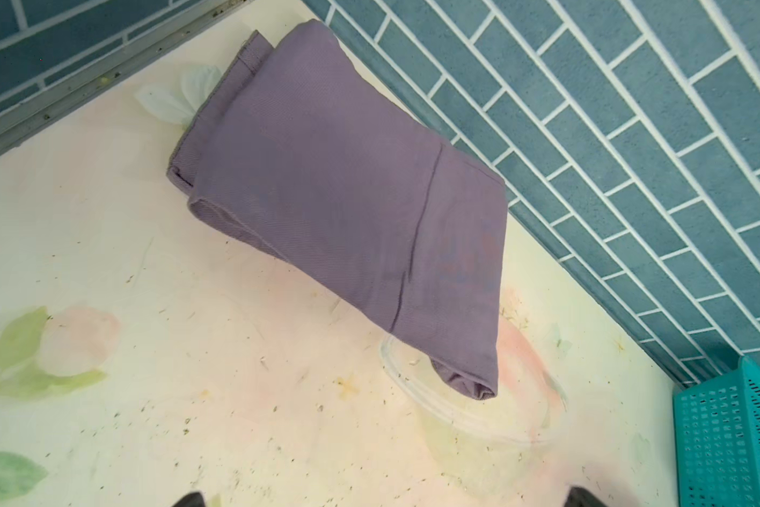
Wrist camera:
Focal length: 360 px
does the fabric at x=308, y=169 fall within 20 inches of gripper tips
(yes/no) Yes
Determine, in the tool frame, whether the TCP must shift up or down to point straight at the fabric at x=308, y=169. Up
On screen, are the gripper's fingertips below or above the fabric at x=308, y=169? Below
